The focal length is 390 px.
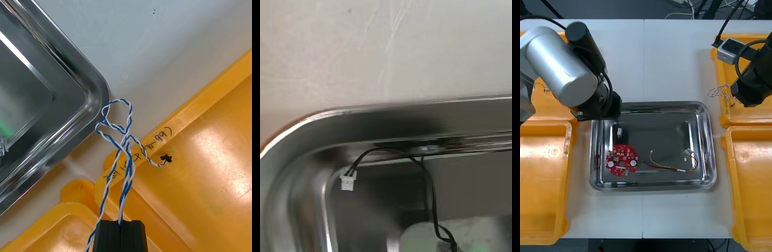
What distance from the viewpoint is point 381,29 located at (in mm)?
150

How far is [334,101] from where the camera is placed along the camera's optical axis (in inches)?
6.09

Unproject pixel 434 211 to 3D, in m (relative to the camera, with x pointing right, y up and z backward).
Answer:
(0.021, -0.037, -0.167)

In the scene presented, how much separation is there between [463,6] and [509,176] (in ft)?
0.24

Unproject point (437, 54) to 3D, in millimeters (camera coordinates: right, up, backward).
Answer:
(20, 27, -154)

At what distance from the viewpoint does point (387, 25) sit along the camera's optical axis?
15.0 cm

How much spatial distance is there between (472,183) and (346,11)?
86 mm

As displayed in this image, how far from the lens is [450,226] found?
0.17 meters

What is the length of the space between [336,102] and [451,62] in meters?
0.05

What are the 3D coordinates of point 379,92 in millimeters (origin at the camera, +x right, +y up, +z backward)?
(-2, 13, -155)

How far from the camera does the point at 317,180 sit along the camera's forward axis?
0.15 m

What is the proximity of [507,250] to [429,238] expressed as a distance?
0.126ft

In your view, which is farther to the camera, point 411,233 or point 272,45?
point 411,233

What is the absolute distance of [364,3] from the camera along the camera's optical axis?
147mm

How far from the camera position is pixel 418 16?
0.492ft

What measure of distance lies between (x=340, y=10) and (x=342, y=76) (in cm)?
2.4

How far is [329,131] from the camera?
0.12 metres

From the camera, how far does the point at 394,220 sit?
0.544 feet
